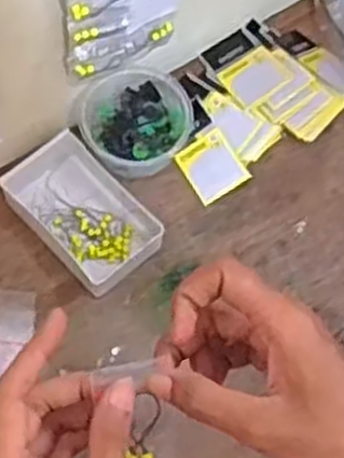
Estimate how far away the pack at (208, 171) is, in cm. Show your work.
Edges: (198, 133), (235, 189)
True span ≈ 6.4 cm
Apparent span = √((235 − 198)² + (189 − 133)²) = 67 px
Focal length ≈ 810 px
Distance = focal length × true span / apparent span = 810 × 6.4 / 67 = 77.4 cm
